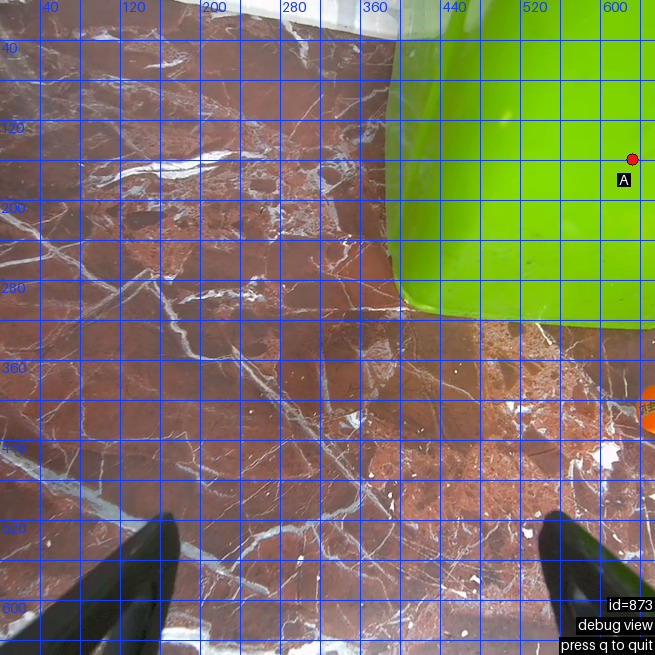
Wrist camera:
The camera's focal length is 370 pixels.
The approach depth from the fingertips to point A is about 0.085 meters.
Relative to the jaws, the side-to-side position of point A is 0.103 meters to the right.
